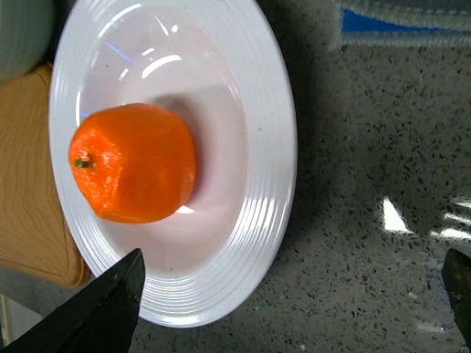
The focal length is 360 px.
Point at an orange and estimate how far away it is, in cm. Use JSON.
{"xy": [132, 158], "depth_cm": 18.9}
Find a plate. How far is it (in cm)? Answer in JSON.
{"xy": [165, 30], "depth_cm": 21.8}
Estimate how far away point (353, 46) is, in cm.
16.7
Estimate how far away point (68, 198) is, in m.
0.28
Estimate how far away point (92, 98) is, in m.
0.26
